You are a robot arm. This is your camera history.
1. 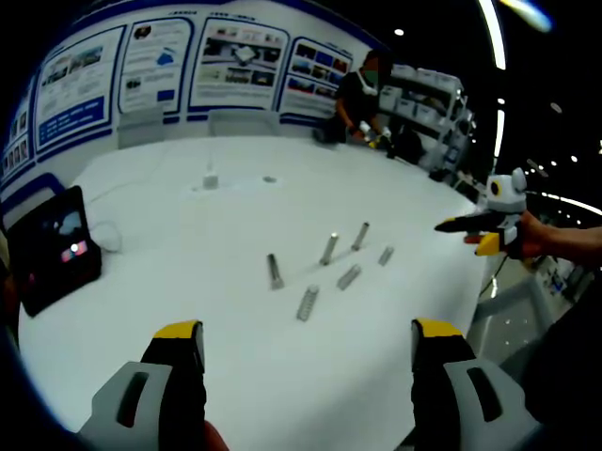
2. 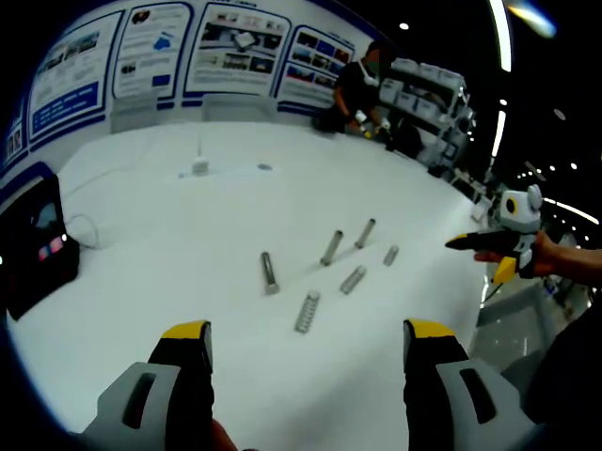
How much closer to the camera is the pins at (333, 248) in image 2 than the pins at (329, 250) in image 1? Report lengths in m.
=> 0.040 meters
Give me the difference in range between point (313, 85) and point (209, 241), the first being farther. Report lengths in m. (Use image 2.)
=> 1.721 meters
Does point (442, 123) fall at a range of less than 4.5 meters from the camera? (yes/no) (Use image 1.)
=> Yes
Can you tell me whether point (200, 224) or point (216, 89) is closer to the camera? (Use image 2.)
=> Point (200, 224)
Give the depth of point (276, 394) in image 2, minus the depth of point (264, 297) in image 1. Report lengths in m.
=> -0.112 meters
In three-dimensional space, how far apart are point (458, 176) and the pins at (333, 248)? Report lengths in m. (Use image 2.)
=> 5.736 meters
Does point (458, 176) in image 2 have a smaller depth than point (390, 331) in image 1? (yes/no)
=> No
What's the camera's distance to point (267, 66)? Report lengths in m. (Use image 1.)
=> 1.562 meters
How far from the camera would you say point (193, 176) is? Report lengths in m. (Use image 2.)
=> 0.373 meters
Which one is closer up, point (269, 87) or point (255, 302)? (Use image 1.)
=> Point (255, 302)
